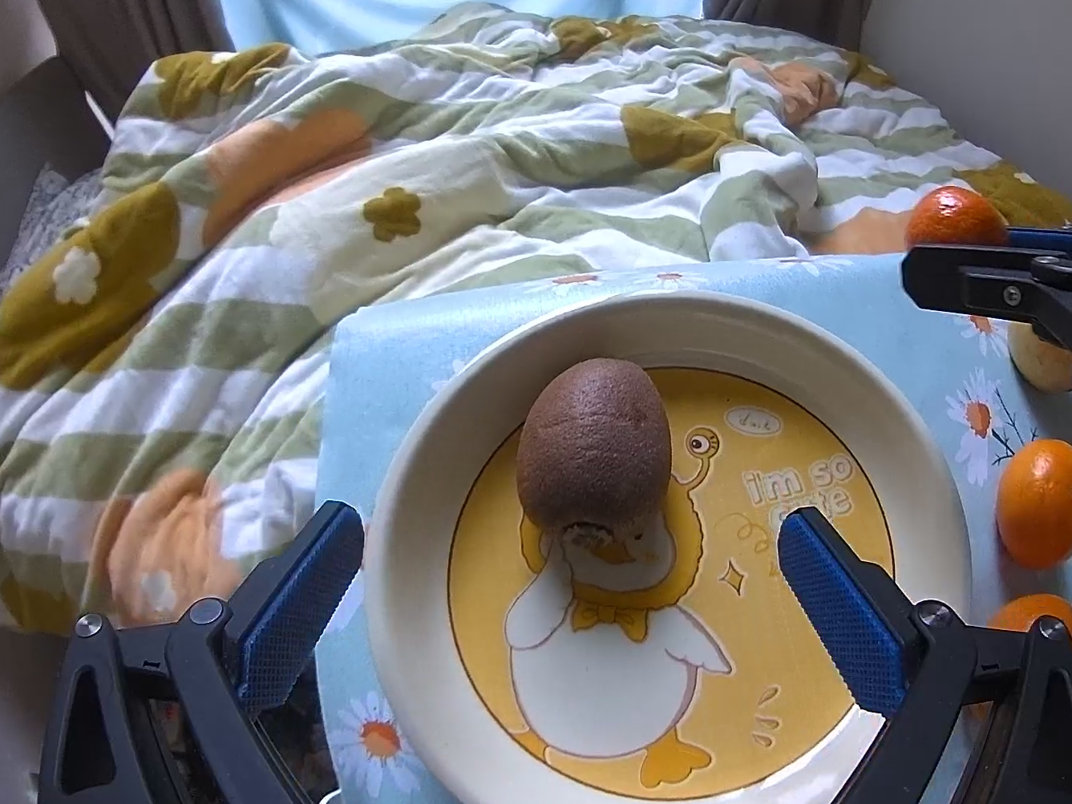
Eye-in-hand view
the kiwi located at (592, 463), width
Probably around 1.9 inches.
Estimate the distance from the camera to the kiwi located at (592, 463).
About 5.5 inches.
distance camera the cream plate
Maybe 5.0 inches.
